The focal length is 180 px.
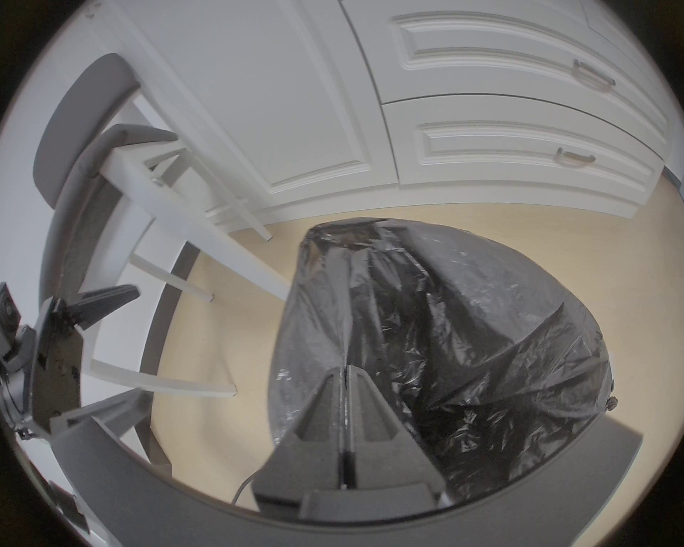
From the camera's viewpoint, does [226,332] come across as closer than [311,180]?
No

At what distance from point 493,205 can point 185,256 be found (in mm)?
1236

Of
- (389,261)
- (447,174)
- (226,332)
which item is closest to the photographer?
(389,261)

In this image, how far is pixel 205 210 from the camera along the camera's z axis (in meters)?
0.60

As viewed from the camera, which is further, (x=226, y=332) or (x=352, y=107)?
(x=226, y=332)

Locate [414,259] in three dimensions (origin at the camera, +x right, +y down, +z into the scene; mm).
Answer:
(48, -10, 117)

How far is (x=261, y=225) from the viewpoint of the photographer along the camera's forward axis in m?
0.57

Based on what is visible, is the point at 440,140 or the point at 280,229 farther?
the point at 280,229

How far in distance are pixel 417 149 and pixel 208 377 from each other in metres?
0.81

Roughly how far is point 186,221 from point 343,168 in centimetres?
34.0

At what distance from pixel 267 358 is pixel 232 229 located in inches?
23.51

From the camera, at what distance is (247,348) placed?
44.5 cm

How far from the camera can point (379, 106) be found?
0.24 metres

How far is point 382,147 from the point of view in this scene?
0.31 m

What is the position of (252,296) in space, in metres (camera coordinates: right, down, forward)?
(-0.271, 0.070, 0.526)

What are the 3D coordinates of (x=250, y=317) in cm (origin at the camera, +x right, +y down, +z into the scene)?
(-26.2, 12.6, 49.1)

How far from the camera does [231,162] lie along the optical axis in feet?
1.28

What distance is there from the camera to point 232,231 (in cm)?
74.7

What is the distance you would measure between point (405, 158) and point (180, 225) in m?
0.39

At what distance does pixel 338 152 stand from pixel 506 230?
40.9 cm

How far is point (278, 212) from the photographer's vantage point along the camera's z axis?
57.2 centimetres

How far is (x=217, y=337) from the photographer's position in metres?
0.51

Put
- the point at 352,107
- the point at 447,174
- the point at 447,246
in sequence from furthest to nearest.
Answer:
the point at 447,174, the point at 352,107, the point at 447,246
